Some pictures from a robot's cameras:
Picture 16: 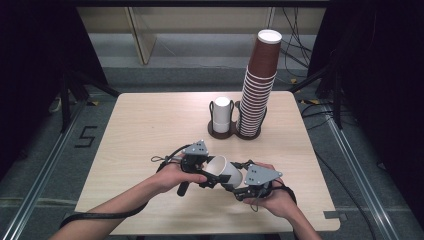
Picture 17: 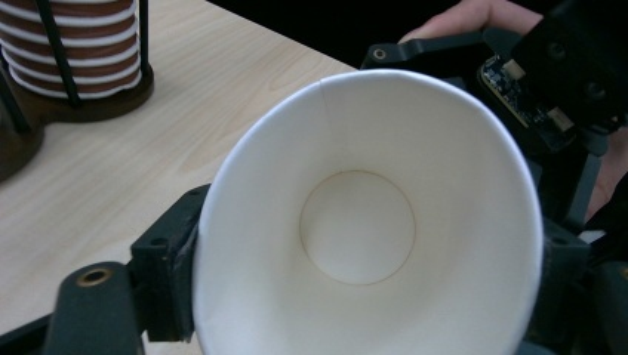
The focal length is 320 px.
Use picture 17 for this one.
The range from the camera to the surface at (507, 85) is thirteen centimetres.
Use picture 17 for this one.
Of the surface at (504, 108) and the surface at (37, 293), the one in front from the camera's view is the surface at (504, 108).
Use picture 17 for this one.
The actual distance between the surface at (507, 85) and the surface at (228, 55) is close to thirty centimetres.
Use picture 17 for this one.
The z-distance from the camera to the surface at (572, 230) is twelve centimetres.
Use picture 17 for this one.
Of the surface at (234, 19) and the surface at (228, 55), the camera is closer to the surface at (228, 55).
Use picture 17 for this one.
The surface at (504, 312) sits six centimetres from the camera.
